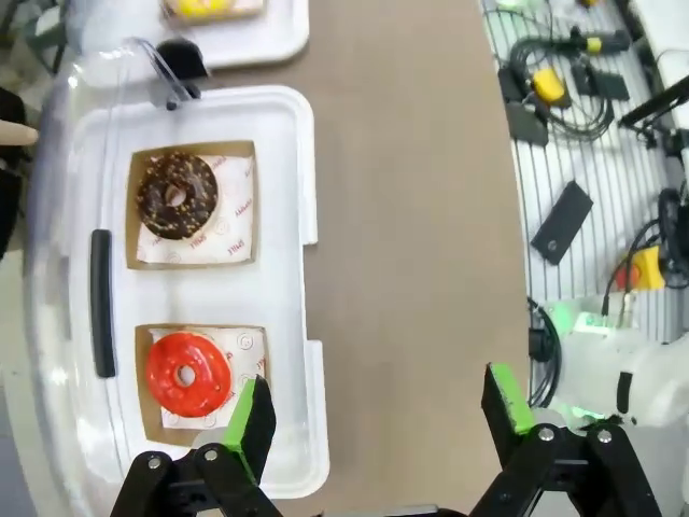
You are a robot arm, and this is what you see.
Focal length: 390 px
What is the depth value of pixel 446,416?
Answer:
16.4 inches
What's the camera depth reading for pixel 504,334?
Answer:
16.8 inches
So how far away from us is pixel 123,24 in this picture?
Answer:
15.7 inches
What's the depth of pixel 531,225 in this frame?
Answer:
23.3 inches
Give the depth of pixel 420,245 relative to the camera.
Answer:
16.8 inches
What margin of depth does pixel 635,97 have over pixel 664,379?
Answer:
11.2 inches
